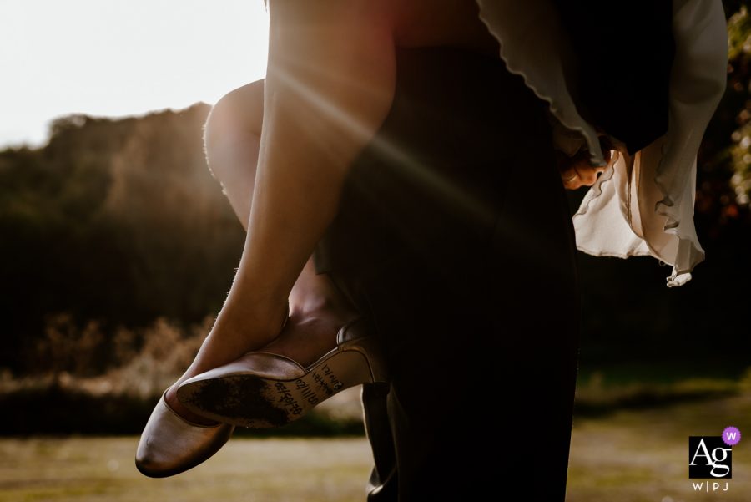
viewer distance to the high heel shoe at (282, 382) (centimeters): 108.2
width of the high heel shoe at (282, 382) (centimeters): 7.5
